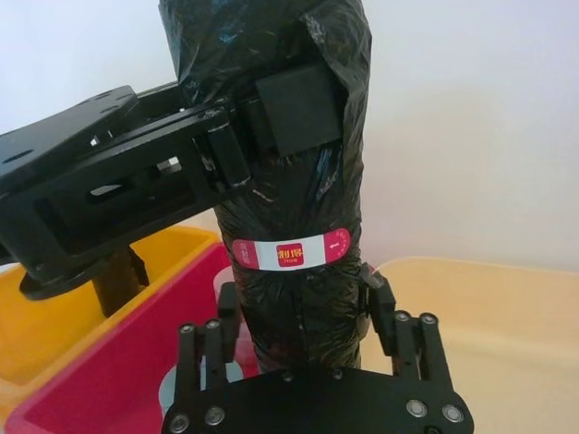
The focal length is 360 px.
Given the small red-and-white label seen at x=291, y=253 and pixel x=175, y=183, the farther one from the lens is the small red-and-white label seen at x=291, y=253.
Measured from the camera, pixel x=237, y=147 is 8.7 cm away.
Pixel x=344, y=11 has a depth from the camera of 8.9 cm.
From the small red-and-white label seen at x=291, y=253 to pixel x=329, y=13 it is 7.1 cm.
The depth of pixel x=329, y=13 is 8.7 cm.
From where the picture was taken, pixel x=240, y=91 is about 9.3 cm away.
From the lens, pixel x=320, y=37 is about 8.6 cm away.
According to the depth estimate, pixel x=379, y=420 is 9.7 cm from the camera.
